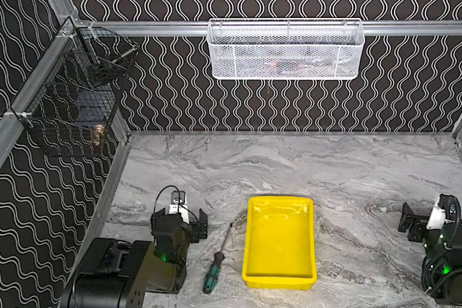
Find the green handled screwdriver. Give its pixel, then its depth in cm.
(212, 276), 88.4 cm
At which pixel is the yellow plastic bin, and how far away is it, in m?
(280, 232), 0.990 m
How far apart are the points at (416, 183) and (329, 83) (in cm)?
41.9
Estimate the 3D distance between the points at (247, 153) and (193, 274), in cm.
43.9
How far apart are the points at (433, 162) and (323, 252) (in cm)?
50.9
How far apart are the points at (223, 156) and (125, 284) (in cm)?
71.5
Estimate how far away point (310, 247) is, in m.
0.885
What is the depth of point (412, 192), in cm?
107.7
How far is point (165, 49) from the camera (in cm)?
103.1
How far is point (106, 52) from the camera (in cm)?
102.9
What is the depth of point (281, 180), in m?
1.105
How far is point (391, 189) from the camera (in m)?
1.086
